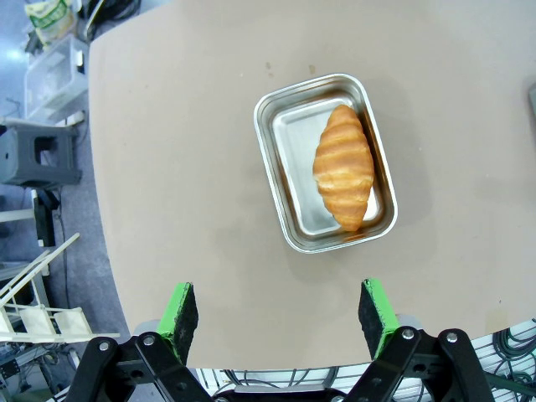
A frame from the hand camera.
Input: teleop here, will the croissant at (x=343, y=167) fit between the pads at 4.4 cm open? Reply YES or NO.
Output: NO
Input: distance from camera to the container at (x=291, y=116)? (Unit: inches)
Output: 14.7 in
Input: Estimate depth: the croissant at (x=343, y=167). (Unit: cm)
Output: 32.2 cm
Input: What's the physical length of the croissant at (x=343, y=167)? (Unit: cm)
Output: 14.6 cm
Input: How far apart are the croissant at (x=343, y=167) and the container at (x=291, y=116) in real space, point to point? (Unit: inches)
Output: 4.0 in
